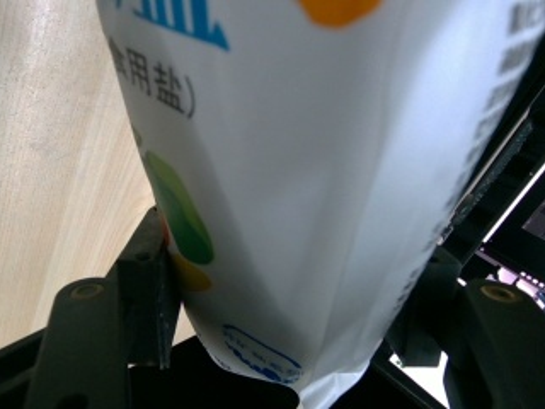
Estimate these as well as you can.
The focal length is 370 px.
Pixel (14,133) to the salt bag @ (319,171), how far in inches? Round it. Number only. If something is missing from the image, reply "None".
7
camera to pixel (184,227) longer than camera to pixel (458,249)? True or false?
False.
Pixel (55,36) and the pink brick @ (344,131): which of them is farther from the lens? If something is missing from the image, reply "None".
None
